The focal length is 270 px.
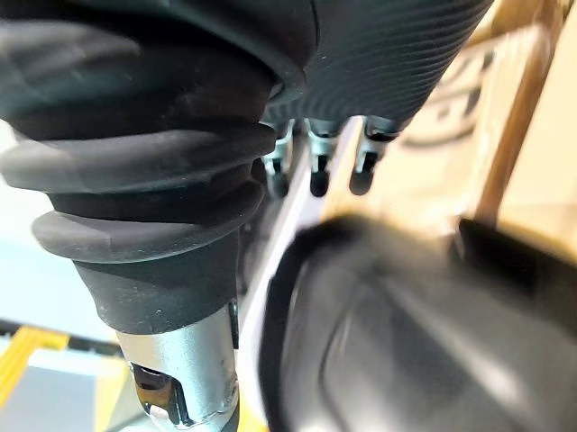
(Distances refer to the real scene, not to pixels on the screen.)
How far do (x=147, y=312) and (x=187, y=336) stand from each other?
0.01 metres

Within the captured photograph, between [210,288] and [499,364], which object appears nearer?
[210,288]

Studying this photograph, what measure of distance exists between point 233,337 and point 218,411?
0.082ft

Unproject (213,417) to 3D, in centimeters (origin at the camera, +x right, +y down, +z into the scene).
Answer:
(-2.1, 5.7, 8.2)

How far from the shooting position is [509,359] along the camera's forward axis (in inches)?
3.88

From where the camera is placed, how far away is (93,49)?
0.04m

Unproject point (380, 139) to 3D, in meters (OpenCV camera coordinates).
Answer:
(0.043, -0.038, 0.118)

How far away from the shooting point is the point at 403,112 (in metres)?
0.09

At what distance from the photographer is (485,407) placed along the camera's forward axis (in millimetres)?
98

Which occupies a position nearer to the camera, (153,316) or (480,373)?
(153,316)

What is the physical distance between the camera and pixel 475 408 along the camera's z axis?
10.0 cm

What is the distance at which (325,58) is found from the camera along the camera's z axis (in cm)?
6.2

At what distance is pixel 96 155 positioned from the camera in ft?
0.14

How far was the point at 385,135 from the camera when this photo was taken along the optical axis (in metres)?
0.12

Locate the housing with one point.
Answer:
(397, 333)

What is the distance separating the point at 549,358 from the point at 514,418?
2.4cm

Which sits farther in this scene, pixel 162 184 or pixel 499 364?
pixel 499 364
